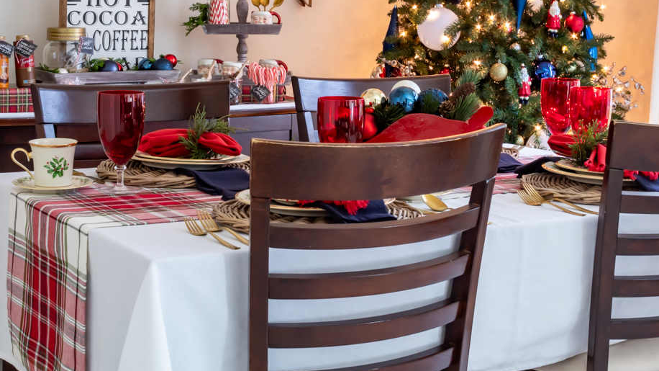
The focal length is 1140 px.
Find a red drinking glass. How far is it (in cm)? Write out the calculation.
Pixel: (120, 127)
Opposite edges: (120, 190), (121, 90)
Size in the image = √((121 − 120)² + (190 − 90)²) = 100 px
Real size ≈ 17.6 cm
Distance = focal length × real size ÷ size in the image = 1140 × 17.6 ÷ 100 = 200.6 cm
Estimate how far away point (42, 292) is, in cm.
190.1
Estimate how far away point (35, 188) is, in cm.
201.4
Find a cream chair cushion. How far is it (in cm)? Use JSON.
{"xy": [647, 356], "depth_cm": 214.4}
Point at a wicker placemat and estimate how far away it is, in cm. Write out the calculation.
Pixel: (242, 214)
Opposite edges: (212, 215), (421, 212)
Size in the image = √((421 − 212)² + (215 − 212)²) = 209 px
Real size ≈ 34.6 cm
Distance = focal length × real size ÷ size in the image = 1140 × 34.6 ÷ 209 = 188.7 cm
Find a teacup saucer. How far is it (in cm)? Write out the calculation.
Pixel: (55, 189)
Opposite edges: (14, 184), (93, 181)
Size in the image = √((93 − 14)² + (184 − 181)²) = 79 px
Real size ≈ 14.3 cm
Distance = focal length × real size ÷ size in the image = 1140 × 14.3 ÷ 79 = 206.4 cm
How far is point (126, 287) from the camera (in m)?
1.712
